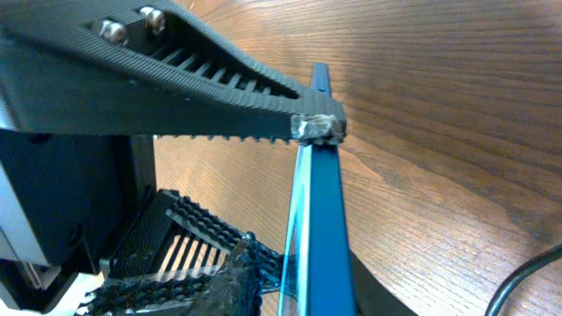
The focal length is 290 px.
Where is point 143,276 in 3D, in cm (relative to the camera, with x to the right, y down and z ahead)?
(-5.6, 5.0, 11.8)

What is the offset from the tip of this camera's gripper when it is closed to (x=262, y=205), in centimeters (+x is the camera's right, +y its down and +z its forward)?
(-1.7, 1.9, 21.8)

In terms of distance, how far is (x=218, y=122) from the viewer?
6.7cm

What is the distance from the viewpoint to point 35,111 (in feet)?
0.180

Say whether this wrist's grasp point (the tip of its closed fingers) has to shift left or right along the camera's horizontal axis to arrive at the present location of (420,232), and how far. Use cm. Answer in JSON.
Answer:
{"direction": "right", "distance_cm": 9.7}

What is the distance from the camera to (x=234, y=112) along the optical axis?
66mm

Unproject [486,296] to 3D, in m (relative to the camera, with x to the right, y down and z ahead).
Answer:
(0.117, 0.079, 0.159)

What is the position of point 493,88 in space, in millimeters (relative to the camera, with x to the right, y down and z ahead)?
(143, -45, 187)

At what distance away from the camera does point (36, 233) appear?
7.6 centimetres

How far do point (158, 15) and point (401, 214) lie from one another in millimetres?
193

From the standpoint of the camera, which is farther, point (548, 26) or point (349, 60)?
point (349, 60)

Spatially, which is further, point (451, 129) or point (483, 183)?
point (451, 129)

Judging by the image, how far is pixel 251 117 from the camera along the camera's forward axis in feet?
0.222

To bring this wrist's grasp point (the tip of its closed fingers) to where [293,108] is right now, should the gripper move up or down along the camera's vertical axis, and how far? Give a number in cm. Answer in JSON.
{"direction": "up", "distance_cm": 4.7}

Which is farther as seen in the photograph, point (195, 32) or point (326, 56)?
point (326, 56)

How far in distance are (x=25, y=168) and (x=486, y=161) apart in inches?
8.68

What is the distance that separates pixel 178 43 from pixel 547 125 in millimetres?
201

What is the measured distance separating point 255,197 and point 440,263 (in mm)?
197

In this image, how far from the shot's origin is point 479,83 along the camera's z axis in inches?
7.64

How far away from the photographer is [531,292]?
5.78 inches

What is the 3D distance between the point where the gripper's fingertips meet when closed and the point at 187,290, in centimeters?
4.6

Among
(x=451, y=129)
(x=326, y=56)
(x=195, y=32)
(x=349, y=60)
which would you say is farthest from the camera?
(x=326, y=56)

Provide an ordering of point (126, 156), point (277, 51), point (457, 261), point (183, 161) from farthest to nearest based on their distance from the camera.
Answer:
point (183, 161), point (277, 51), point (457, 261), point (126, 156)

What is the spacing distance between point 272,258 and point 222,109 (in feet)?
0.307

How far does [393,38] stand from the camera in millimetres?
257

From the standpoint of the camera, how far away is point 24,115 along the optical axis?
5.5 cm
